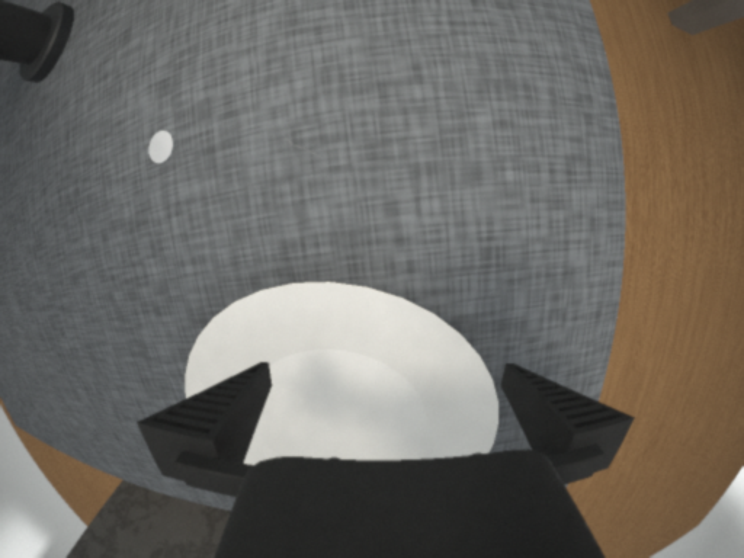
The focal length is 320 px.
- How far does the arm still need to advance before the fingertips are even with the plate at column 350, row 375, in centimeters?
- Around 6.6 centimeters forward.
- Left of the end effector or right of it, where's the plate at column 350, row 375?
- From what I can see, left.
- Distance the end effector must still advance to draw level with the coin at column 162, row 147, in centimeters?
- Still 7.2 centimeters.
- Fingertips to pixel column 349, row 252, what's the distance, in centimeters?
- Estimated at 8.3 centimeters.
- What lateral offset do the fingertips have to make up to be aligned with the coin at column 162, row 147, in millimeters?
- Roughly 148 millimeters to the left for the coin at column 162, row 147.
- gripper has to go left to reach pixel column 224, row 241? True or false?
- True
